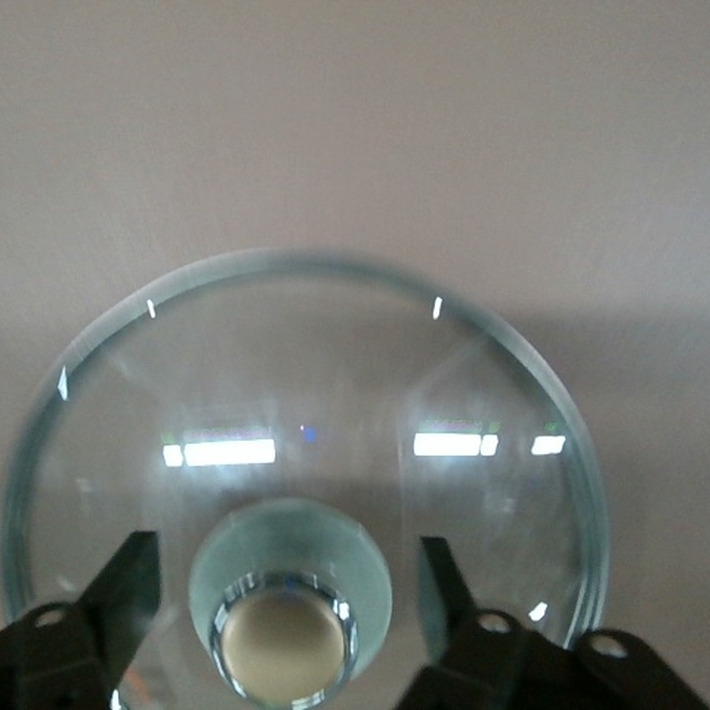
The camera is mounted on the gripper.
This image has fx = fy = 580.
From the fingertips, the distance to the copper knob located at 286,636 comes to 1.6 centimeters.
